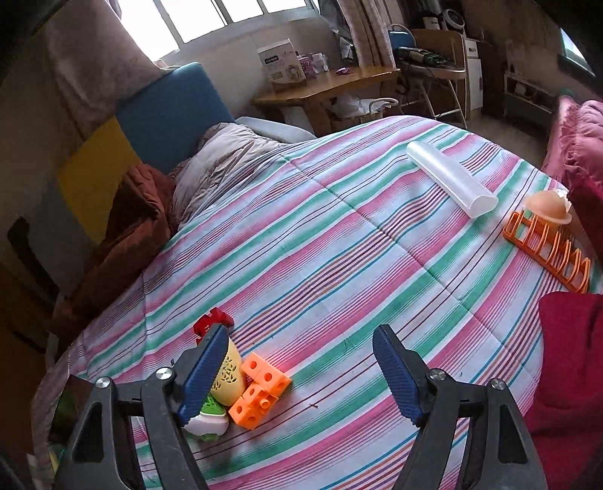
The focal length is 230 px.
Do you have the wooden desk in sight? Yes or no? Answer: Yes.
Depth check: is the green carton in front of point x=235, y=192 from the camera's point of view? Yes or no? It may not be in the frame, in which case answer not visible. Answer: not visible
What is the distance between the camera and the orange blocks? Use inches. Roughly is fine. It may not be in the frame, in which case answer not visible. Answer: From where the picture was taken, the orange blocks is about 6 inches away.
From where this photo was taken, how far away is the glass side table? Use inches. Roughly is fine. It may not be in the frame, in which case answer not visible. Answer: not visible
